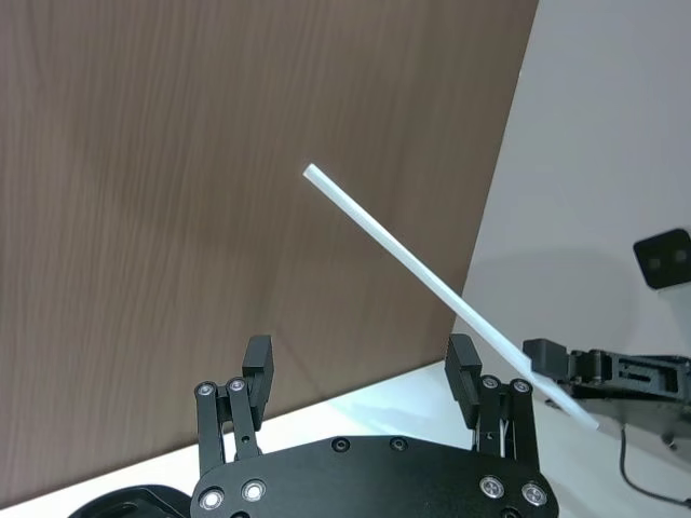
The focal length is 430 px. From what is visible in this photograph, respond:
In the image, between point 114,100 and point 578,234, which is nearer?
point 114,100

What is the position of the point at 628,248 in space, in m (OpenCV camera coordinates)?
(0.414, -0.018, 0.613)

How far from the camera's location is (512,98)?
72.4cm

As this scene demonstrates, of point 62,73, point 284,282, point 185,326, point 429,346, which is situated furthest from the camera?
point 429,346

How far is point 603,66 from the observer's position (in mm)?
618

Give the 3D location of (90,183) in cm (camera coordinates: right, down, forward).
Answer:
(-17.3, -5.3, 28.7)

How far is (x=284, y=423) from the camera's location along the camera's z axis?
489 mm

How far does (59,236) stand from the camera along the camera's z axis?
0.924 ft

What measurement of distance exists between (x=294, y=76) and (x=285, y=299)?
22.2cm

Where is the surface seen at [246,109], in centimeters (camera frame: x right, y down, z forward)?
(-8.4, -13.0, 36.2)

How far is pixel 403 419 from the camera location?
1.809ft

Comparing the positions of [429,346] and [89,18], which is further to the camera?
[429,346]

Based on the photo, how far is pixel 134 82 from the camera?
292 mm

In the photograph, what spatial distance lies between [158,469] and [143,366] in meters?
0.102

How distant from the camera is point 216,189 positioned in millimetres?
360

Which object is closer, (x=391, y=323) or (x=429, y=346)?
(x=391, y=323)

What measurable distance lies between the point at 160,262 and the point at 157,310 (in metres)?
0.040

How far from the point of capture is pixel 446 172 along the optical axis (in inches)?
24.89

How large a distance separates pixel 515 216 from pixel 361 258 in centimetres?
34.1

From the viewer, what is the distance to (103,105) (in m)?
0.281

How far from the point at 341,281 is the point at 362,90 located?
0.717 ft

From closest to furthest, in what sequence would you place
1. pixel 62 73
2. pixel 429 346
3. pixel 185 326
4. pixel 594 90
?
1. pixel 62 73
2. pixel 185 326
3. pixel 594 90
4. pixel 429 346

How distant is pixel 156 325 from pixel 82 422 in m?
0.089
